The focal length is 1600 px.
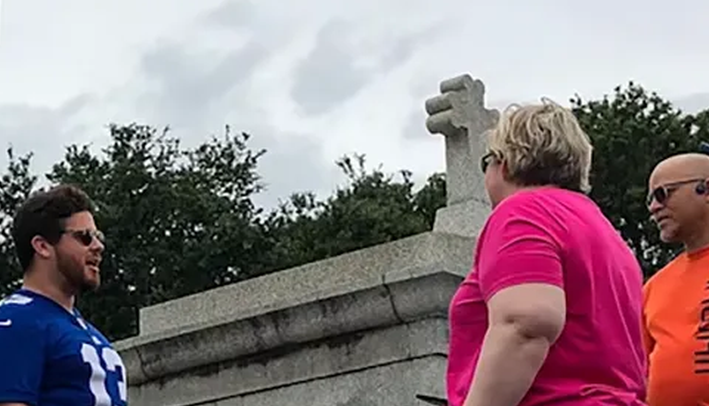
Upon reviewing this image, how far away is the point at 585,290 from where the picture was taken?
3.77m

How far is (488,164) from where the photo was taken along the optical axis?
4.17 meters

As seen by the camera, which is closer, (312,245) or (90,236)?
(90,236)

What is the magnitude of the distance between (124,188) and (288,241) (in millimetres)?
4187

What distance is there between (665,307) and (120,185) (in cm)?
3367

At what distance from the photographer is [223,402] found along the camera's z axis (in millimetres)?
8355

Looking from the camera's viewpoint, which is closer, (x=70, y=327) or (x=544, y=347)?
(x=544, y=347)

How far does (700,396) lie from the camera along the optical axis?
15.9ft

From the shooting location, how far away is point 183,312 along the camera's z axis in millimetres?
8902

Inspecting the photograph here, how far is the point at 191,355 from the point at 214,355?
0.18 meters

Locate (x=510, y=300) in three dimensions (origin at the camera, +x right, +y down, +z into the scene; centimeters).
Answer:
(35, 22, 357)

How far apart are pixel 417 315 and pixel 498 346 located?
13.6ft

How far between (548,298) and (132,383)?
223 inches

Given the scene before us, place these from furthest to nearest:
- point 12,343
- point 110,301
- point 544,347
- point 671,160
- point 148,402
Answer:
point 110,301, point 148,402, point 671,160, point 12,343, point 544,347

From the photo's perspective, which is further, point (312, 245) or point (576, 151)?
point (312, 245)

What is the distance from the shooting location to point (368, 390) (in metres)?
7.70

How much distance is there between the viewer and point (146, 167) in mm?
39078

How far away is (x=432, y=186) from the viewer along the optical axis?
38.9 metres

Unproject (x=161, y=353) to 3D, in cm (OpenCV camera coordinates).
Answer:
(-106, 83, 872)

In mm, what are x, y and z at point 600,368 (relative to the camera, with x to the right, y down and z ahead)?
(570, 383, 3697)

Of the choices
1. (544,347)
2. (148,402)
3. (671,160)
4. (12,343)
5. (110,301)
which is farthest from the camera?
(110,301)

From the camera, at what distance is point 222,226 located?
36884 mm

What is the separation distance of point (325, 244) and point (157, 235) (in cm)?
392
